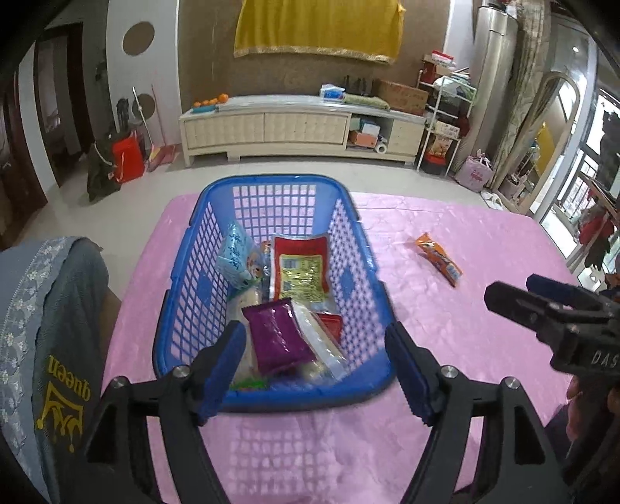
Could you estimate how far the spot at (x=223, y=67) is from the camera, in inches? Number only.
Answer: 48.1
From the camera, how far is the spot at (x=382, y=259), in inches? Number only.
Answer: 15.5
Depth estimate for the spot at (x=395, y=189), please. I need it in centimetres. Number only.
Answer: 141.9
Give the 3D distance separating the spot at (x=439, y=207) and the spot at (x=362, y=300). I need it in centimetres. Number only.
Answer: 45.1
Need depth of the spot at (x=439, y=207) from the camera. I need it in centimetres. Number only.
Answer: 53.2
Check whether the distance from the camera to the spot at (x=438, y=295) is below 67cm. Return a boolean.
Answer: true
